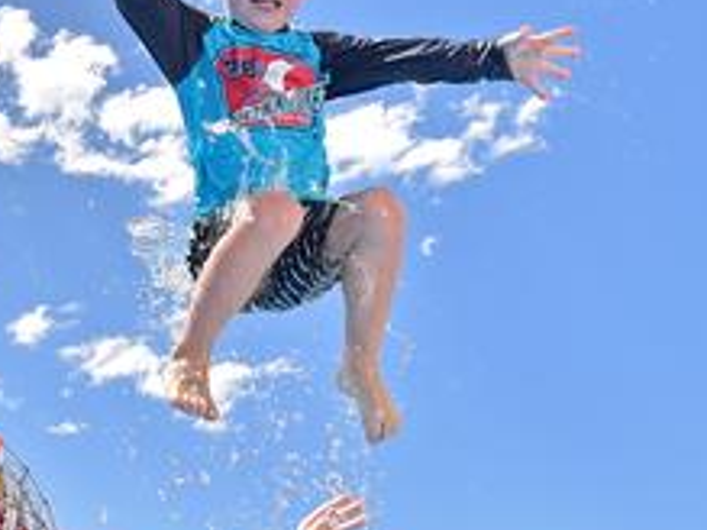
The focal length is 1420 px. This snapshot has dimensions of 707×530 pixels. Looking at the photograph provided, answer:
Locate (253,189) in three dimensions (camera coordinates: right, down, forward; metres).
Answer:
(-0.27, -0.20, 3.80)

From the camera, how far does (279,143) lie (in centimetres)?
389

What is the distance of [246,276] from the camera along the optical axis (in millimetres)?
3672

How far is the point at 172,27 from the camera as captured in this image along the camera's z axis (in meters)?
3.99

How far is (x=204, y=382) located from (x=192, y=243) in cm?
57

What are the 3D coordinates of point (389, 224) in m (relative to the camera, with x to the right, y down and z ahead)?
(0.09, -0.11, 3.98)

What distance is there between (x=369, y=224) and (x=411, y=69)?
0.62 meters

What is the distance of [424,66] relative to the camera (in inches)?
173

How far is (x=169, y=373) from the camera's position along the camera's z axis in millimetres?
3693

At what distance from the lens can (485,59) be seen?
4.43 meters

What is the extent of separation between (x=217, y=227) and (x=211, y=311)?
0.32 meters

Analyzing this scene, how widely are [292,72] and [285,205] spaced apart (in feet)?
1.51

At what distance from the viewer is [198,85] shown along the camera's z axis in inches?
156

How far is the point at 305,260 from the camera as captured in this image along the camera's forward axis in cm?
401

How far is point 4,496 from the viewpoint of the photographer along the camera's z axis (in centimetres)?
2096

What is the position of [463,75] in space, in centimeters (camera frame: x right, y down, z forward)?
(33, -57, 445)

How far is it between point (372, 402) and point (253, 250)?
595mm
